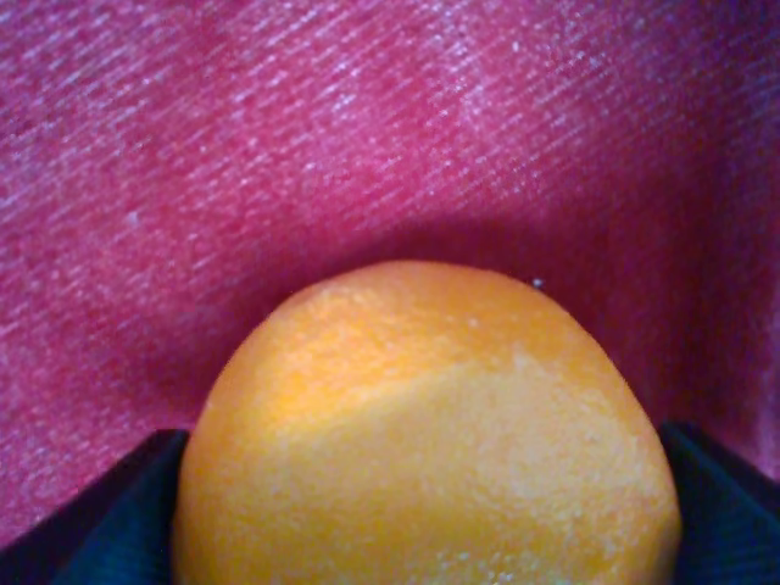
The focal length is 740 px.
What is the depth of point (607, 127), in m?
0.12
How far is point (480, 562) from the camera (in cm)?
8.1
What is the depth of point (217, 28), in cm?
10.8
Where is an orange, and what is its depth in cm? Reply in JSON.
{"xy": [428, 428], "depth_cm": 8.3}
